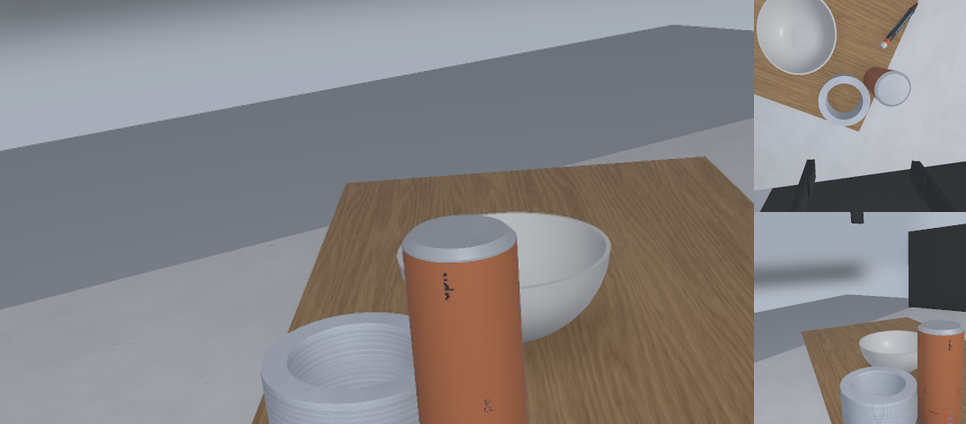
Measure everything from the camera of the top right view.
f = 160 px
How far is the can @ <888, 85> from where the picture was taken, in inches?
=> approx. 9.5 in
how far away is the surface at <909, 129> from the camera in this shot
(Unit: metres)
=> approx. 0.419 m
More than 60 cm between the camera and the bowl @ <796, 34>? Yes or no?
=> no
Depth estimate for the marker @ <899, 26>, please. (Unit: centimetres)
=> approx. 33.5 cm
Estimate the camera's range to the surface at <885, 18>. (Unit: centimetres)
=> approx. 34.0 cm
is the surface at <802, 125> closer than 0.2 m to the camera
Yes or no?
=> no
